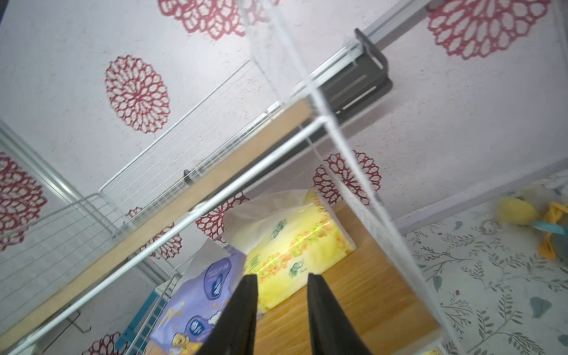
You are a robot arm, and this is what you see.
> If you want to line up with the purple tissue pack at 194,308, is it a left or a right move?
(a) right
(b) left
(b)
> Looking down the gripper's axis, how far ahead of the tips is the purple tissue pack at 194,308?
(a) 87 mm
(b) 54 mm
(a)
